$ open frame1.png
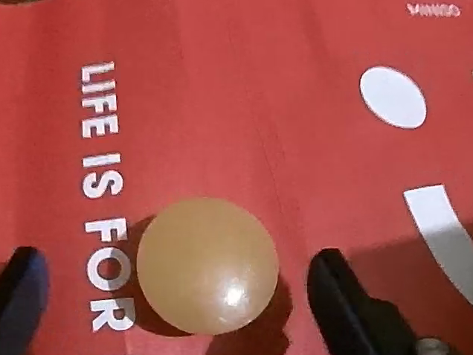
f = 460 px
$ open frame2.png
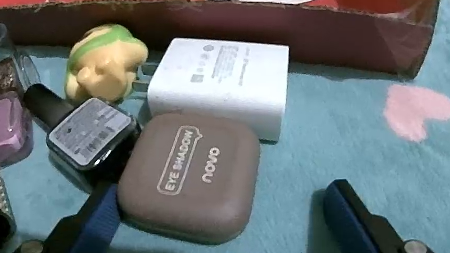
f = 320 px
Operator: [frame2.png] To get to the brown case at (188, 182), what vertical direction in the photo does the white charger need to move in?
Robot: down
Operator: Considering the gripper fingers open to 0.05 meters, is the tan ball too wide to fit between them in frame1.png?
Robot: Nope.
